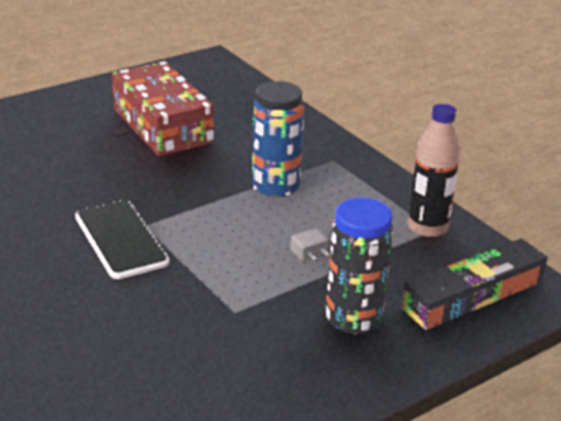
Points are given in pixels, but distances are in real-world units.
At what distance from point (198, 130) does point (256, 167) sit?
0.156 meters

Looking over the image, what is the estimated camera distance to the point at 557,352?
2.502 metres

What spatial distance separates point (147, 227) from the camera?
1.309m

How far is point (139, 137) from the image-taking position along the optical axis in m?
1.527

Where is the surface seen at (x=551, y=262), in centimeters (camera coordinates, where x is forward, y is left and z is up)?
(282.5, -77.0, -14.8)

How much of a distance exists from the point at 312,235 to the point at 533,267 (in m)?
0.278

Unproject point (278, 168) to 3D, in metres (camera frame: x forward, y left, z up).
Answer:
(1.363, 0.002, 0.057)

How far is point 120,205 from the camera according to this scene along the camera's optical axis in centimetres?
135.2

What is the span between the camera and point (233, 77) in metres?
1.708

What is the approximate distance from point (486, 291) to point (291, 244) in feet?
0.837

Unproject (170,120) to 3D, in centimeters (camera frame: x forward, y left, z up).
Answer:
(145.8, 16.0, 13.1)

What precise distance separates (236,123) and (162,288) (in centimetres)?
43.3

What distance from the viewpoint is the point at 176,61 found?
1.755m

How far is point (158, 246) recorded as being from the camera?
127.5 cm

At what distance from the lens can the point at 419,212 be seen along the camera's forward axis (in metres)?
1.315

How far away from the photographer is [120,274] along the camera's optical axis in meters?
1.224

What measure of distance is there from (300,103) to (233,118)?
27.3 cm
